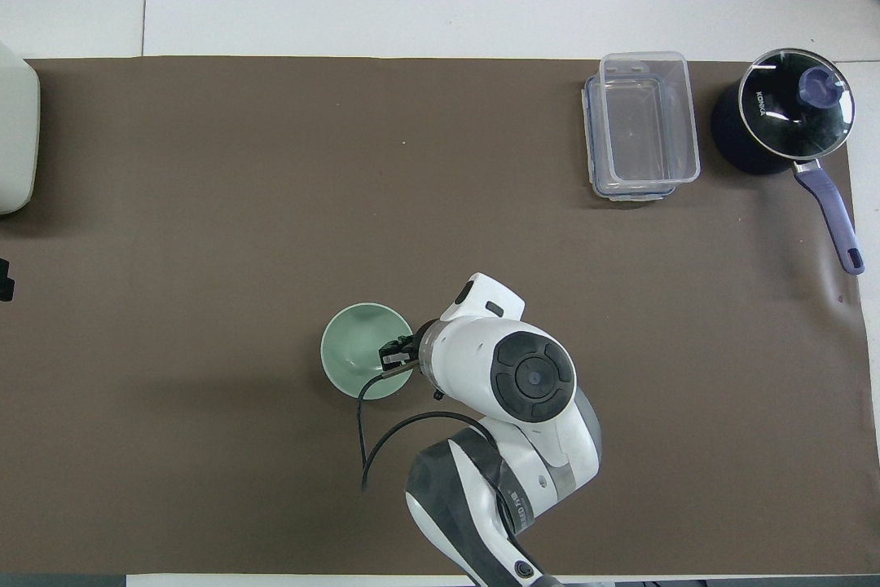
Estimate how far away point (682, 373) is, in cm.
84.5
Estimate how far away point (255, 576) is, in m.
0.813
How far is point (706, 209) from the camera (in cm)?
87.7
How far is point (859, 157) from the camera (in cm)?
88.3
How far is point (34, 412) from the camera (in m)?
0.841
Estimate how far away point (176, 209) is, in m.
0.877
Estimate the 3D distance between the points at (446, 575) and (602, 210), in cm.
59.9
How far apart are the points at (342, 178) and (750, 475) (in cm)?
76.3
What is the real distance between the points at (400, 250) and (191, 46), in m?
0.474
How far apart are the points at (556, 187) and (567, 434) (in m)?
0.523
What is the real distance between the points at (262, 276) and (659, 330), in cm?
61.3
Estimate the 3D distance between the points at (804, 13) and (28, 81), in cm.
124.4
